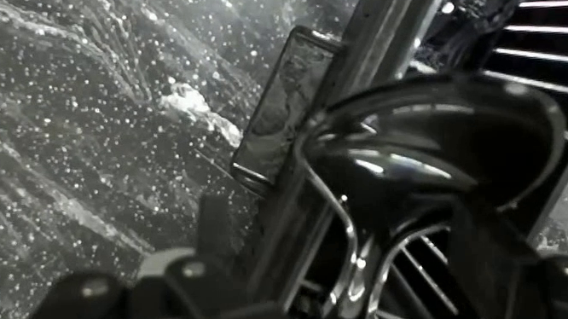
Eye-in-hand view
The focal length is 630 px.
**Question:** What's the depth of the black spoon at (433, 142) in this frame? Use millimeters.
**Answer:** It's about 159 millimeters away.

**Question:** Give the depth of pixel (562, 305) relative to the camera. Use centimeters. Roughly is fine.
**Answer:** The camera is 11 centimeters from pixel (562, 305).

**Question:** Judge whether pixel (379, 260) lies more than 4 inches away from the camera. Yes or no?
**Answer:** yes

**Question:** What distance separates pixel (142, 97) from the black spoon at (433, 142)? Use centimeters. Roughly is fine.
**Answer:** The distance is about 16 centimeters.

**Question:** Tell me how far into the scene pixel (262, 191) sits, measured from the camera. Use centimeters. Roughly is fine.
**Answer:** 30 centimeters, roughly.

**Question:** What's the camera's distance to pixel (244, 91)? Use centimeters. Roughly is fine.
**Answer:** 29 centimeters, roughly.

